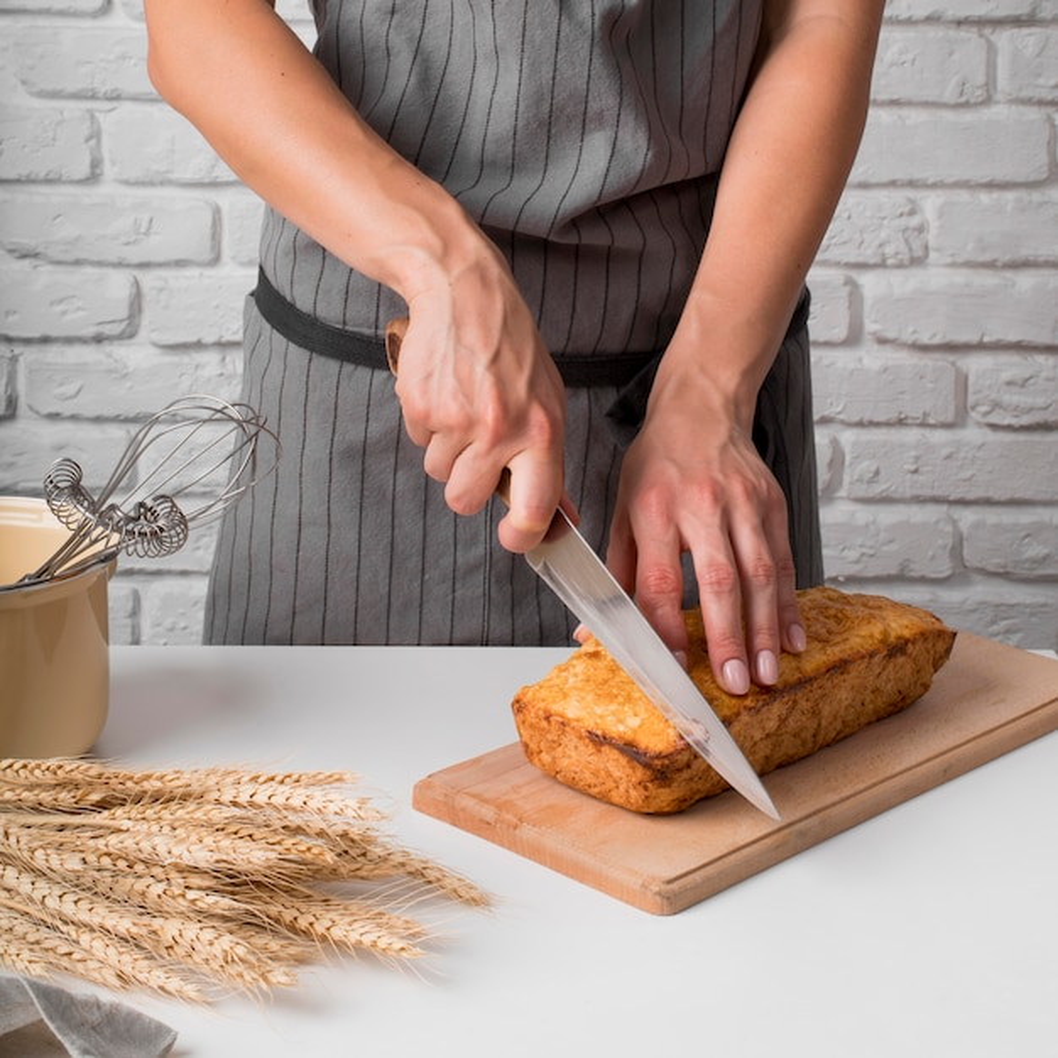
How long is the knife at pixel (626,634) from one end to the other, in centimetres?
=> 28.9
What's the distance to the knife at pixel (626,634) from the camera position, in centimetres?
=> 106.6
